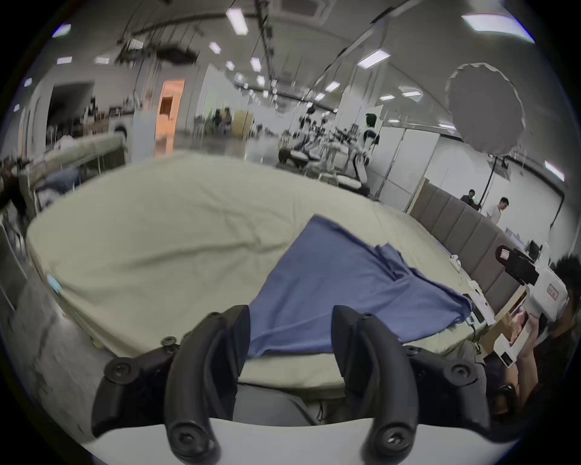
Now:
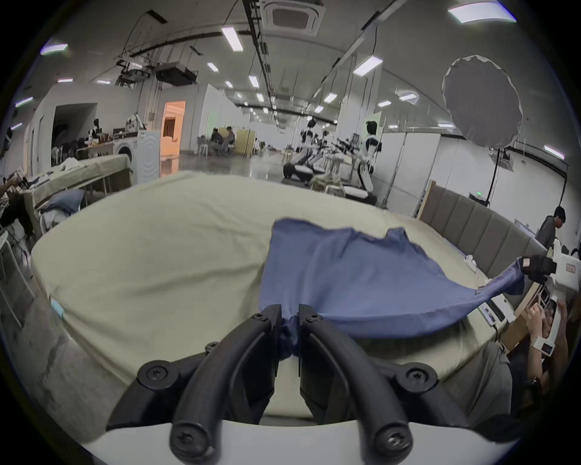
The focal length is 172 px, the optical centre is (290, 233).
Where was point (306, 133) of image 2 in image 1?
[304, 119]
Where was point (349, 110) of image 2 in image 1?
[350, 100]
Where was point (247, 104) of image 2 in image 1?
[247, 86]
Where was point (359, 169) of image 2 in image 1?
[355, 159]
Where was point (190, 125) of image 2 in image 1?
[187, 104]
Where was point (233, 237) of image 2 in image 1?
[225, 217]
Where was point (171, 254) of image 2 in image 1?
[165, 230]
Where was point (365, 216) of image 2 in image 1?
[356, 207]
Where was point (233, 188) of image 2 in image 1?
[227, 169]
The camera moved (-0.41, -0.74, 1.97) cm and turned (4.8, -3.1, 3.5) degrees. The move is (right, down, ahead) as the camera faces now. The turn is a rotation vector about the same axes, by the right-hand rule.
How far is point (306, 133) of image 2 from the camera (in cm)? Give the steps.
In image 1: (304, 119)
Lens distortion: too large to triangulate
Estimated depth ~ 345.5 cm
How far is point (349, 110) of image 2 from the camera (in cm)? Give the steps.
In image 1: (350, 100)
Lens distortion: too large to triangulate
Estimated depth ~ 491.2 cm
